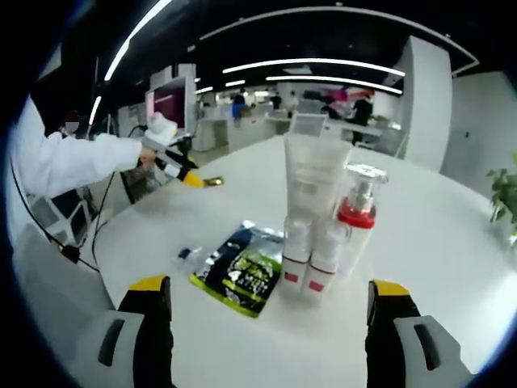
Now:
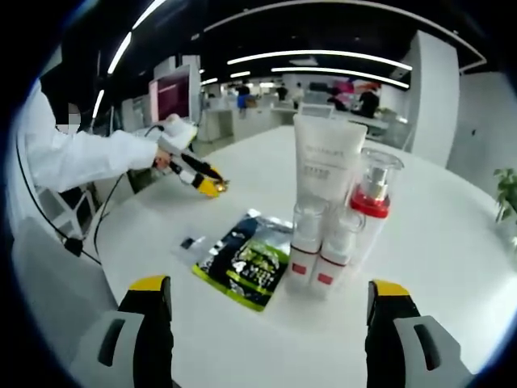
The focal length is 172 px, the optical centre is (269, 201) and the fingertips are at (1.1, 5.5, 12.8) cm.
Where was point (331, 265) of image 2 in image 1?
[321, 273]
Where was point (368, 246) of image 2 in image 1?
[357, 255]
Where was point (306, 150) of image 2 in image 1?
[295, 167]
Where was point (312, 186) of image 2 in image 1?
[301, 200]
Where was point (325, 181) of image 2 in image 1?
[314, 195]
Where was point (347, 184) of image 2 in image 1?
[335, 198]
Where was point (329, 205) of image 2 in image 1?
[317, 218]
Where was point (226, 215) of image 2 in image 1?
[221, 226]
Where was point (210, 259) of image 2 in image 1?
[207, 268]
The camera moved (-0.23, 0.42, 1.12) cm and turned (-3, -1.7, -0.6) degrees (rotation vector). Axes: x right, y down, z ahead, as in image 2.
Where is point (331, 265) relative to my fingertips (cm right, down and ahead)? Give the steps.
In image 1: (321, 273)
Lens distortion: small
Without the rotation = (321, 273) rotated by (3, 1.7, 0.6) degrees = (325, 264)
Parallax in x = 325 - 331 = -6 px, too small to triangulate
Depth by eye ≈ 13.7 cm
Right of the camera ≈ 5.5 cm
Down from the camera ≈ 5.6 cm
Offset = (right, down, depth) - fingertips = (5.5, 5.6, 13.7) - (1.1, 5.5, 12.8) = (4.4, 0.1, 0.9) cm
Is that point where the fingertips would close? maybe
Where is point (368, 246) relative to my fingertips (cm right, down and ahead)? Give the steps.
In image 1: (357, 255)
Lens distortion: too large to triangulate
Depth by eye ≈ 14.4 cm
Right of the camera ≈ 9.8 cm
Down from the camera ≈ 4.4 cm
Offset = (right, down, depth) - fingertips = (9.8, 4.4, 14.4) - (1.1, 5.5, 12.8) = (8.7, -1.1, 1.6) cm
Is that point where the fingertips would close? no
